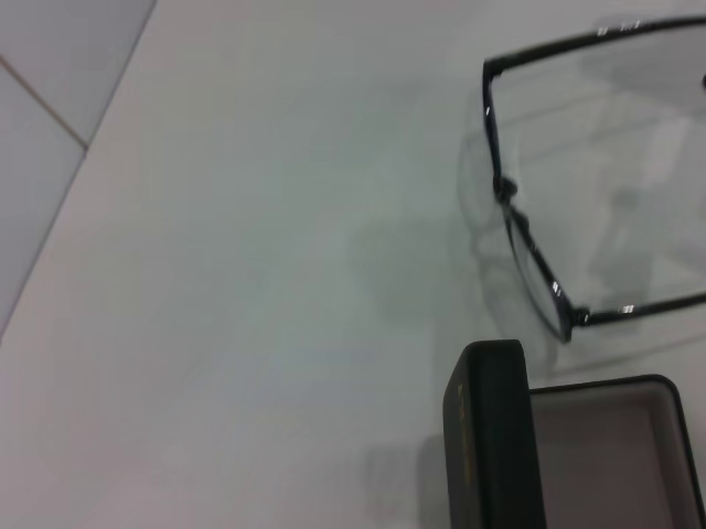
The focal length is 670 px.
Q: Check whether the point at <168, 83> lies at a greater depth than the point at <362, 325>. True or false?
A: True.
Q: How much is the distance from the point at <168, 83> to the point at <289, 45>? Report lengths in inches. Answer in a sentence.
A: My estimate is 3.3 inches.
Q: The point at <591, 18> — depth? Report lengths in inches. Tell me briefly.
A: About 14.6 inches from the camera.
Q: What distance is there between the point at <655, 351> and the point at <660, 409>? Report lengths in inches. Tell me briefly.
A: Estimated: 1.0 inches.
